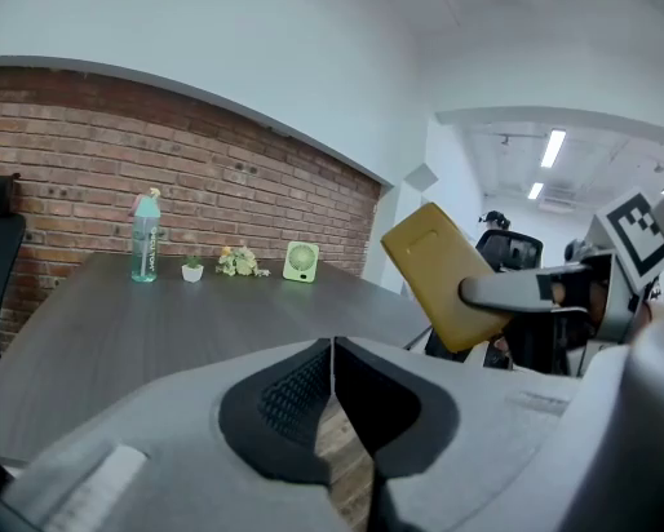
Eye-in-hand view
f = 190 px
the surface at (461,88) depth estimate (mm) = 1049
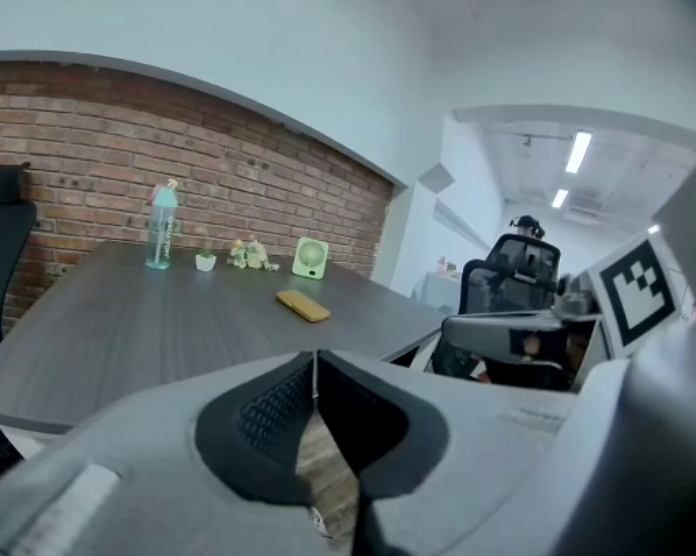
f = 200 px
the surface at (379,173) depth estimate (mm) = 1320
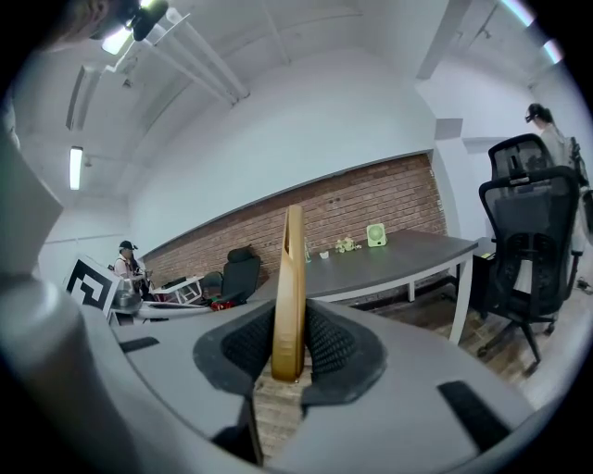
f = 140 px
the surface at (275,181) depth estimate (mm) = 1284
